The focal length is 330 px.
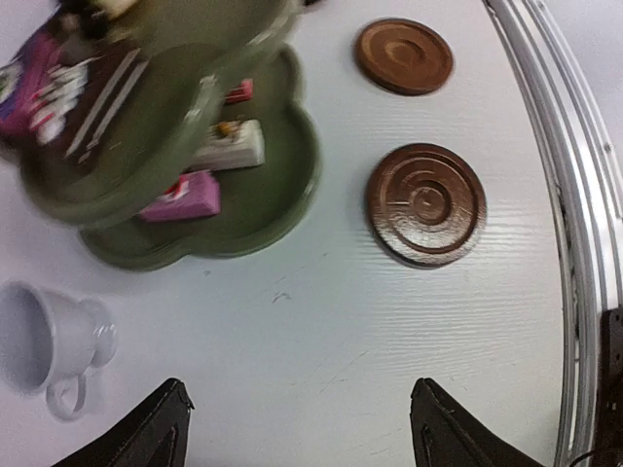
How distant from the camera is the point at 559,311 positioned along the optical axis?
24.2 centimetres

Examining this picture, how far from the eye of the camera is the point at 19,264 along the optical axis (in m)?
0.279

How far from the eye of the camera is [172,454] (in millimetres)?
77

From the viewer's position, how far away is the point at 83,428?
23.7 cm

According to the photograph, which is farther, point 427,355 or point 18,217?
point 18,217

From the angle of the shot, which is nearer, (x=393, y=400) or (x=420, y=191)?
(x=393, y=400)

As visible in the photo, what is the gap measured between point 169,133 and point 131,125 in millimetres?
32

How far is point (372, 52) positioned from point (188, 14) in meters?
0.202

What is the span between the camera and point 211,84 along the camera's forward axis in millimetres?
142

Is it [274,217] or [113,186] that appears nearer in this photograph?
[113,186]

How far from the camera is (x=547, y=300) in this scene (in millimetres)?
245

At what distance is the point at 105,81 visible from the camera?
14.6 cm

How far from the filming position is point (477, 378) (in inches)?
9.25

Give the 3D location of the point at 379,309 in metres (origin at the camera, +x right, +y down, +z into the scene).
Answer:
(0.061, 0.065, 0.254)

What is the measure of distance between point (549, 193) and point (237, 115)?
12.62 inches

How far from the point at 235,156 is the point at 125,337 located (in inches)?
7.39

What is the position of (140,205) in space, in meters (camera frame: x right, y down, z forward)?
(-0.075, -0.010, 0.141)

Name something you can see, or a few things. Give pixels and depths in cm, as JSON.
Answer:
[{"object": "metal rail", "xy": [574, 195], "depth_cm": 26.0}]
